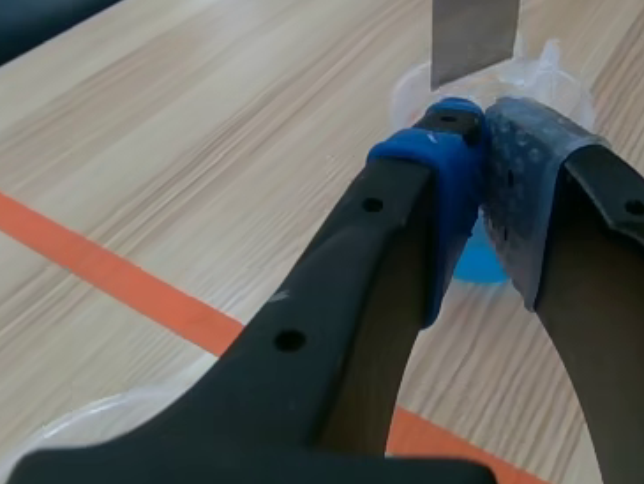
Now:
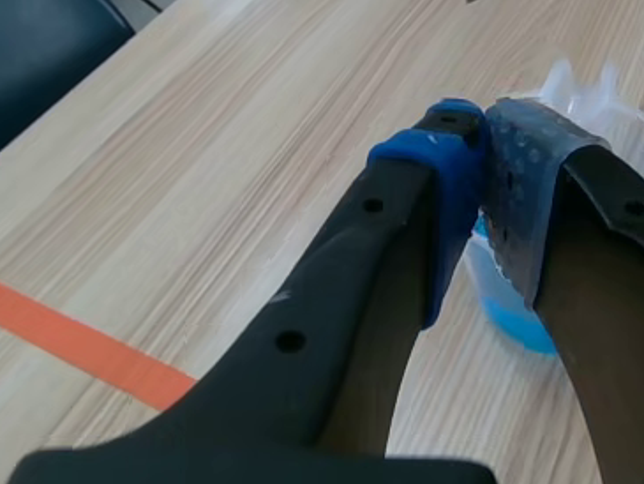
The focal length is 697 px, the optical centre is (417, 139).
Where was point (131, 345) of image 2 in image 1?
[90, 238]
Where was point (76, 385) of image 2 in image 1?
[34, 265]
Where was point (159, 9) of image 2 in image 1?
hidden
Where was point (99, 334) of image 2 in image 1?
[62, 227]
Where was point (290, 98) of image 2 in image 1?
[269, 61]
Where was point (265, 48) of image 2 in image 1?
[253, 19]
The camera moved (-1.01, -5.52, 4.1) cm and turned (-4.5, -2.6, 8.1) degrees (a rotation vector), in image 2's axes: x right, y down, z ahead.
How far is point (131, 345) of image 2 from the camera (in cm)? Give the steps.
Match in image 1: (90, 238)
Lens distortion: small
Corrected for the turn = (90, 238) rotated by (4.5, 2.6, -8.1) degrees = (144, 223)
Disparity in y = 223 − 345 = -122 px
Pixels from centre = 223 − 139 = 84 px
Depth = (focal length × move down − pixels from centre × move ahead) / disparity = (697 × (-5.52) − 84 × 4.1) / (-122) = (-3847.44 − 344.4) / (-122) = -4191.84 / (-122) = 34.4 cm
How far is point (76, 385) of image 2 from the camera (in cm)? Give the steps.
Match in image 1: (34, 265)
Lens distortion: small
Corrected for the turn = (34, 265) rotated by (4.5, 2.6, -8.1) degrees = (96, 256)
Disparity in y = 256 − 385 = -129 px
Pixels from centre = 256 − 139 = 117 px
Depth = (focal length × move down − pixels from centre × move ahead) / disparity = (697 × (-5.52) − 117 × 4.1) / (-129) = (-3847.44 − 479.7) / (-129) = -4327.14 / (-129) = 33.5 cm
